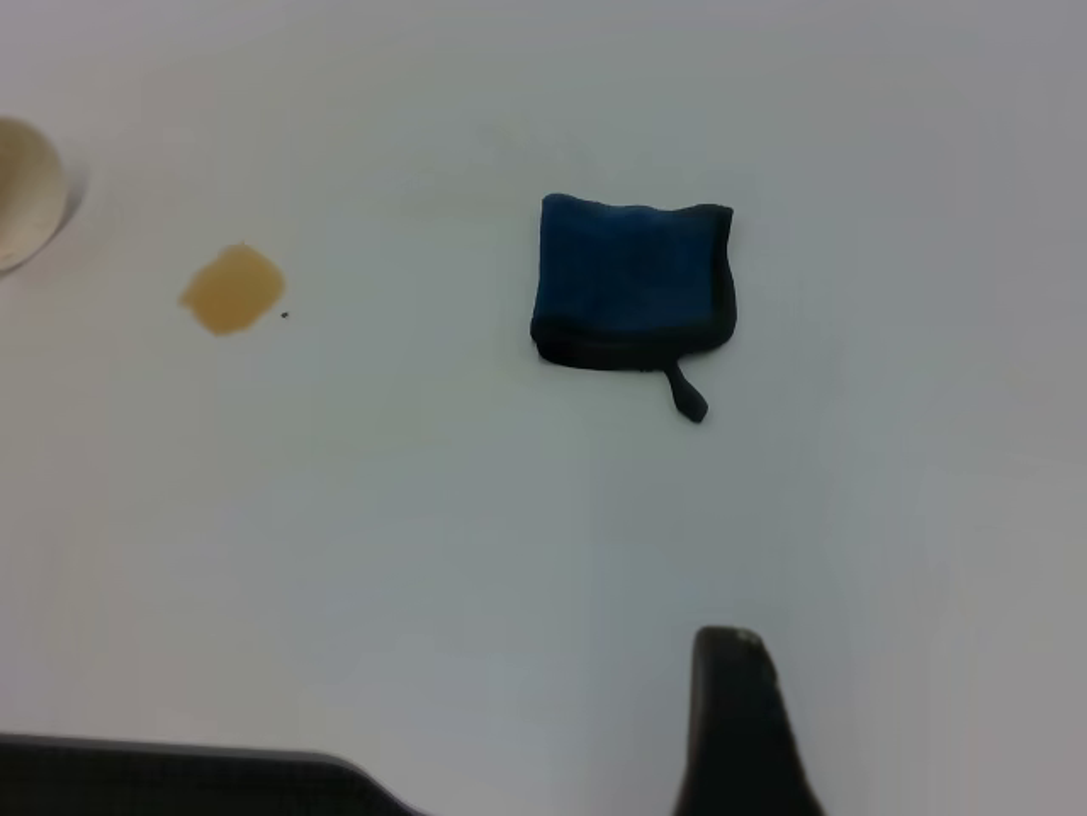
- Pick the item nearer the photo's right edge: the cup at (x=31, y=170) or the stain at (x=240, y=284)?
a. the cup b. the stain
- b. the stain
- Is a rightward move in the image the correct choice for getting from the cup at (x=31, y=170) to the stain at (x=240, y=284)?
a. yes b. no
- a. yes
